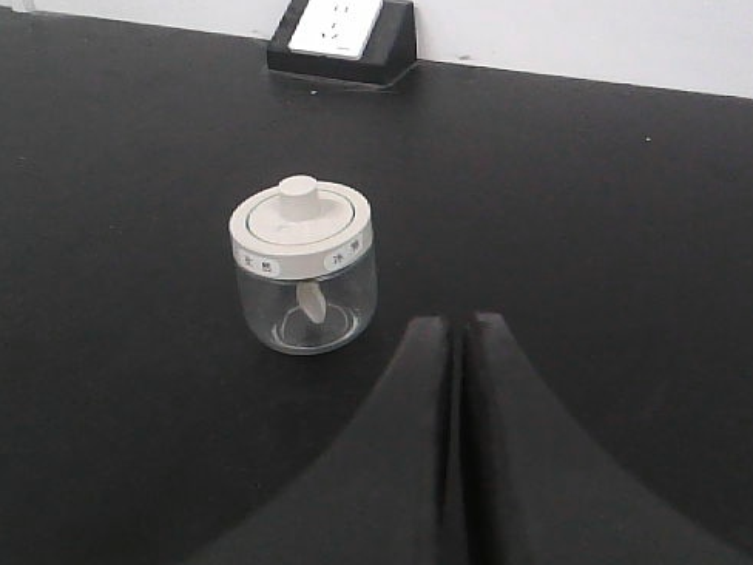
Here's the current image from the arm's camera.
* **the cream-white knobbed lid distance from viewpoint:** 42.2 centimeters
* **the cream-white knobbed lid width estimate:** 7.9 centimeters
